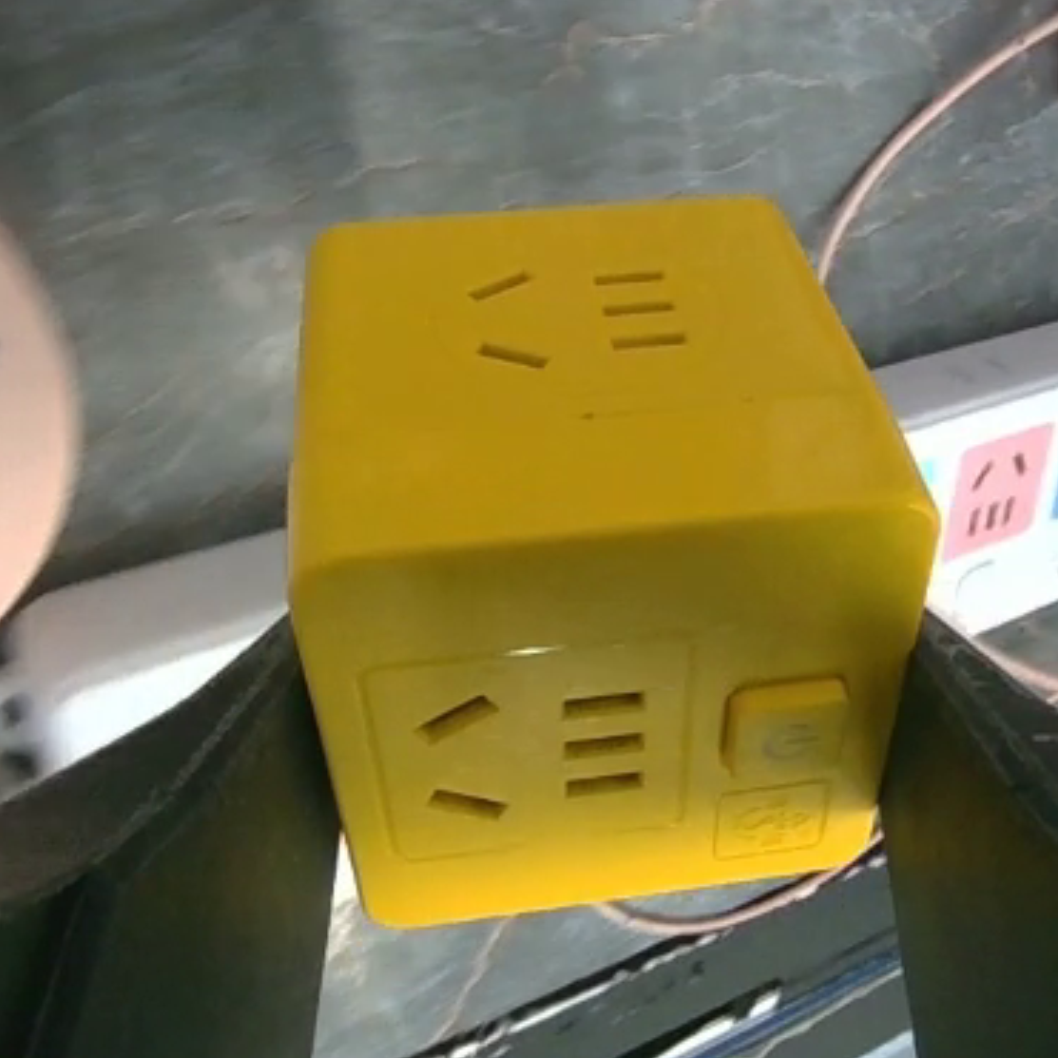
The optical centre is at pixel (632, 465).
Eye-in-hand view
What is the position of the white power strip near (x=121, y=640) in mm, measured from the camera along the axes x right, y down, z forward?
=> -88, 30, 212
